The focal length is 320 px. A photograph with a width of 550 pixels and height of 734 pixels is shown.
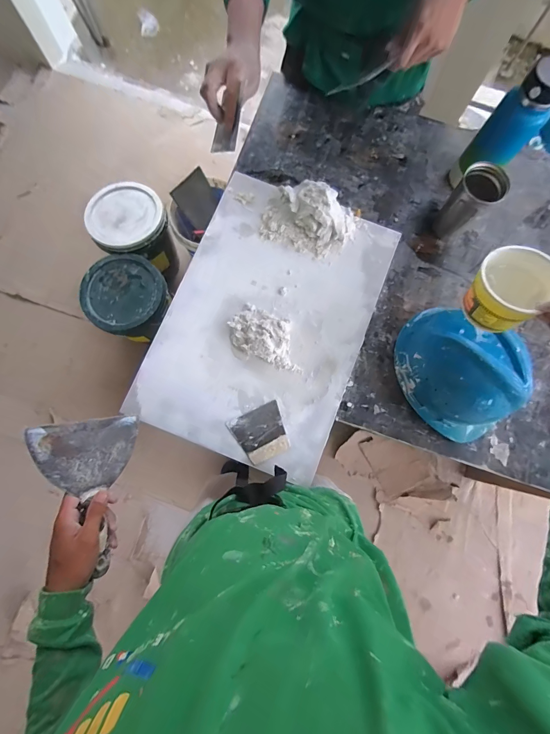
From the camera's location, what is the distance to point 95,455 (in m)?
0.457

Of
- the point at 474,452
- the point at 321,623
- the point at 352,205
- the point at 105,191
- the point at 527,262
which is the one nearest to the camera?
the point at 321,623

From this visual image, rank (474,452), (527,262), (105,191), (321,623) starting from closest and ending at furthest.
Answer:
(321,623) → (527,262) → (474,452) → (105,191)

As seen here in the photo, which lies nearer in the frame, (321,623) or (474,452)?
(321,623)

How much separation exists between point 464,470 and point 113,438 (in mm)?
1416

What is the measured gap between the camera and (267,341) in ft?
2.071

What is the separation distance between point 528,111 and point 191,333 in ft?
2.460

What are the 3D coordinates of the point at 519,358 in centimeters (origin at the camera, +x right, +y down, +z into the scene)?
(39.2, -1.4, 51.5)

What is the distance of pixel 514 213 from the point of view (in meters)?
0.748

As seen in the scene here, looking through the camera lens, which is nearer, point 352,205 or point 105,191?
point 352,205

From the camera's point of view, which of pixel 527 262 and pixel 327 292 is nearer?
pixel 527 262

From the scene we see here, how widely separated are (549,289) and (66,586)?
27.37 inches

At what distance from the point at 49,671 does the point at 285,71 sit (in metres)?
1.197

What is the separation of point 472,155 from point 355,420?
0.623m

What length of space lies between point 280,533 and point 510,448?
55.6 cm

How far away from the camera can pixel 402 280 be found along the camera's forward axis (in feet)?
2.377

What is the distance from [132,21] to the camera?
193.4cm

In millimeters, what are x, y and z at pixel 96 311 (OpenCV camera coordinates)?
(-651, -201, 1167)

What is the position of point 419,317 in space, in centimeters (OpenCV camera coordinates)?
(28.8, -10.0, 64.1)

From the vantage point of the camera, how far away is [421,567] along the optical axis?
1.309 metres

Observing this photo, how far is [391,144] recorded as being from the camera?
0.779 meters

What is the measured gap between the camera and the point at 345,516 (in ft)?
1.750

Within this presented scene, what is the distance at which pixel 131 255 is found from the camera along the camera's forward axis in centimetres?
120.1
